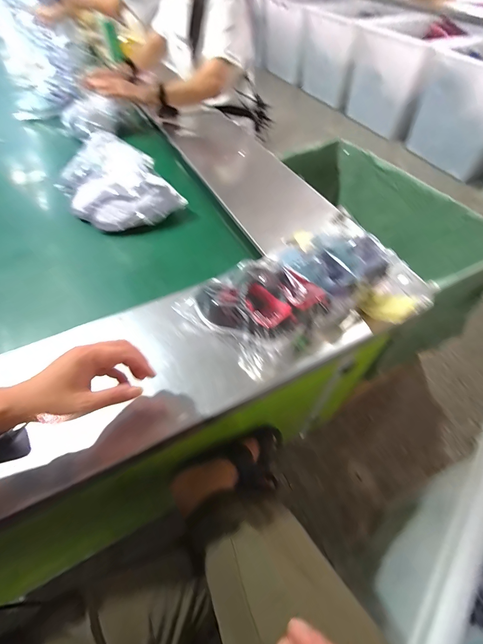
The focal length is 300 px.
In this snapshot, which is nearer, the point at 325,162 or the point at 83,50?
the point at 325,162

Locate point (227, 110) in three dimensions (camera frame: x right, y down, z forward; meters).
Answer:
(-0.051, -0.814, 1.144)

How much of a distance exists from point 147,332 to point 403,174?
106.7cm

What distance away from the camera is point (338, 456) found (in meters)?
1.011

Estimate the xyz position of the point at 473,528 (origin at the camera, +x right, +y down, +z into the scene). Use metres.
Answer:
(0.305, 0.271, 0.401)

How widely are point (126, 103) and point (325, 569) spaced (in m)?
1.285

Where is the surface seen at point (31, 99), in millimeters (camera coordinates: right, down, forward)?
(-757, -804, 1084)

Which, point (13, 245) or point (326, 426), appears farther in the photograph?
point (326, 426)

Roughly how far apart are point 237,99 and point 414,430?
1.321 meters

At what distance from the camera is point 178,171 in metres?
1.044

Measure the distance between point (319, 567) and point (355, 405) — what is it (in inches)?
33.27

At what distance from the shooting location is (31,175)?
96.6 cm

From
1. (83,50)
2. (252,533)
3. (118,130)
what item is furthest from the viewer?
(83,50)

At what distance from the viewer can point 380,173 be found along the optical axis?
3.642ft

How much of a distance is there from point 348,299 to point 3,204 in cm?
88.1

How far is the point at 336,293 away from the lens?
1.666 feet

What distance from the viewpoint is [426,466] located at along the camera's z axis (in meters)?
0.938

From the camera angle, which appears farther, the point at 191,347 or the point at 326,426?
the point at 326,426

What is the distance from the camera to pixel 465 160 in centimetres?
214.6

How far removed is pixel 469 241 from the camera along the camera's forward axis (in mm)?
953

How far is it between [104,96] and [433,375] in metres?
1.564

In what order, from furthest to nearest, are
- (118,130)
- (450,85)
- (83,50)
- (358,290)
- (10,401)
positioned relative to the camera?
(450,85), (83,50), (118,130), (358,290), (10,401)

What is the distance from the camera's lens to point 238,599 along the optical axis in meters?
0.379
